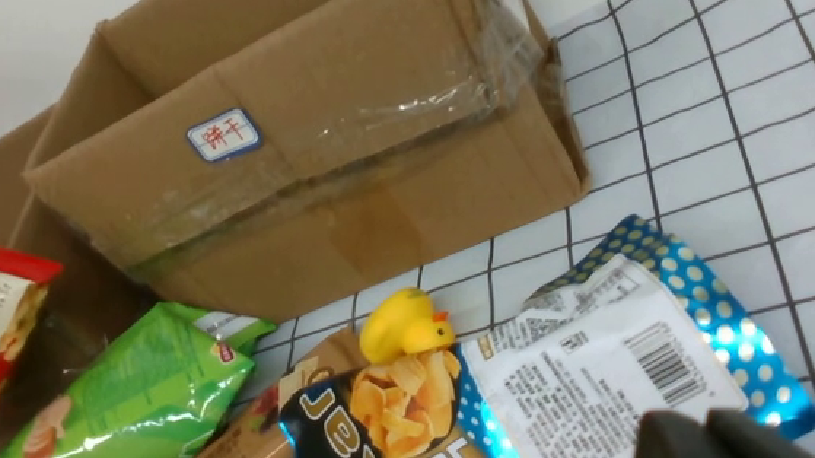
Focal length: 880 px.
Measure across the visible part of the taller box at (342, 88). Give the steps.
Physical span ≈ 29.1 cm
Endpoints: (67, 218), (523, 3)
Apparent span = √((523 - 67)² + (218 - 3)²) = 504 px
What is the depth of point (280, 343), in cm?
58.9
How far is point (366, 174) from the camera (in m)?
0.499
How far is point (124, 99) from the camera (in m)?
0.631
